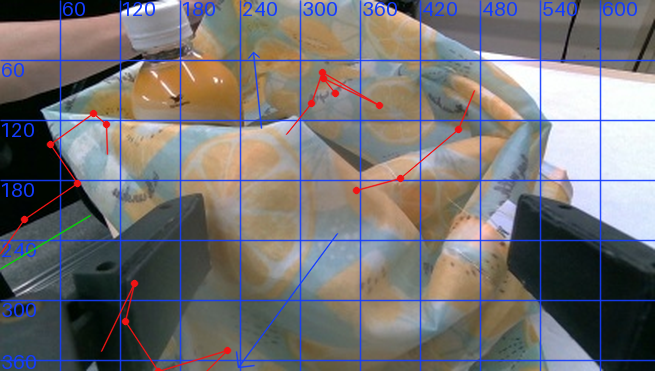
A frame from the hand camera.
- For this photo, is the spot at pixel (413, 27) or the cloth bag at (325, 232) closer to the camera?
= cloth bag at (325, 232)
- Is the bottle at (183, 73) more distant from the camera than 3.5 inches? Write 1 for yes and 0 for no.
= 1
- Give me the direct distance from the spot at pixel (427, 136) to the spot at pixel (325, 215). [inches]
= 4.8
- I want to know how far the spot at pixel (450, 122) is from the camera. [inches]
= 7.2
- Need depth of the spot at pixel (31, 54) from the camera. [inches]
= 15.6
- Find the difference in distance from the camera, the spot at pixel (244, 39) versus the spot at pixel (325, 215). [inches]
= 5.3
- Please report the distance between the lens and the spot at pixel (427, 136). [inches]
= 8.0
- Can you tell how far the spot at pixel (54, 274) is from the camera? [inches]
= 50.6
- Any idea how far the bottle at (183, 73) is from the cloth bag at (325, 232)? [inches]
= 4.9
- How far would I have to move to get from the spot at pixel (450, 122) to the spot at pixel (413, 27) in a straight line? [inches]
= 2.1
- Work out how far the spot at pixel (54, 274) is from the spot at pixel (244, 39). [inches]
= 59.3
